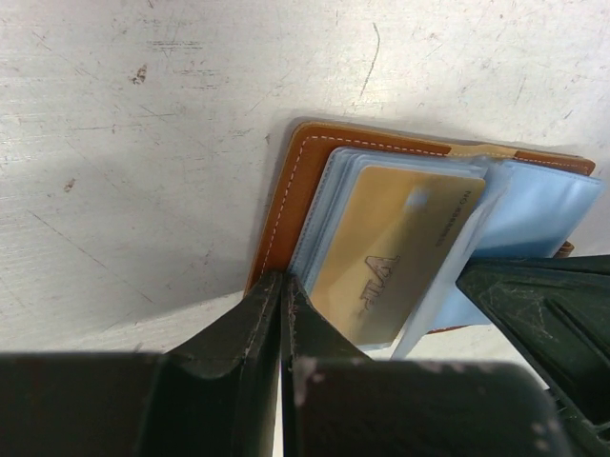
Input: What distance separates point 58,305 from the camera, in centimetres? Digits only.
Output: 12.2
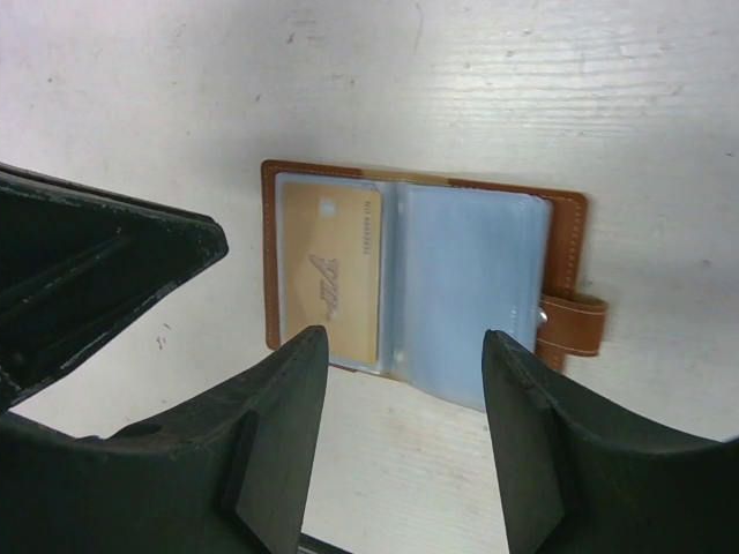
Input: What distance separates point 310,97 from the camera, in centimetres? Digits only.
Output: 24.1
